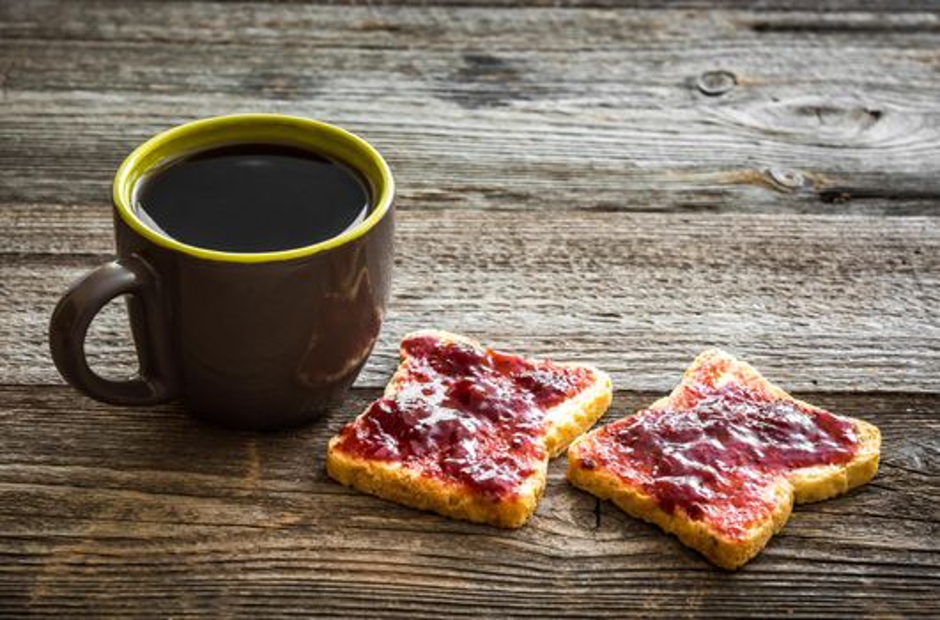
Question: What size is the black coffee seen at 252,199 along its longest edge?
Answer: about 7.6 centimeters

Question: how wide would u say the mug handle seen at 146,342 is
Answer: about 3.6 centimeters

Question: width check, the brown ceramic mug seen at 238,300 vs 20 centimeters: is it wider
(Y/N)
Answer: N

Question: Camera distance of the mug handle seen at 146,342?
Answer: about 63.0 centimeters

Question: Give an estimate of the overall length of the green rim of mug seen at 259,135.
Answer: about 9.0 centimeters

